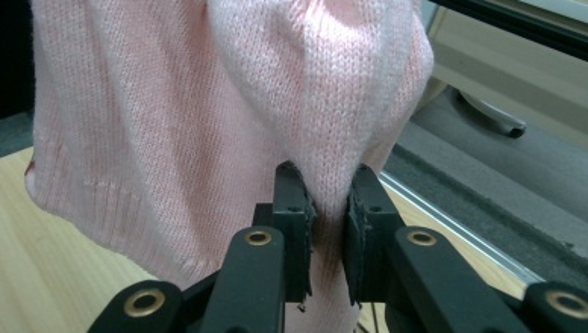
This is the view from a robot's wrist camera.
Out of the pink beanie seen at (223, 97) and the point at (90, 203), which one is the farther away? point at (90, 203)
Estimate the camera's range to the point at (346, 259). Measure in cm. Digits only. 9.1
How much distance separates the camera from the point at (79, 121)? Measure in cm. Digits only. 12.1
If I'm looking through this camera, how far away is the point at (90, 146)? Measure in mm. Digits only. 130
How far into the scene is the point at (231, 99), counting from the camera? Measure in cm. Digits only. 11.6
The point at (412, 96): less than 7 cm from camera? no
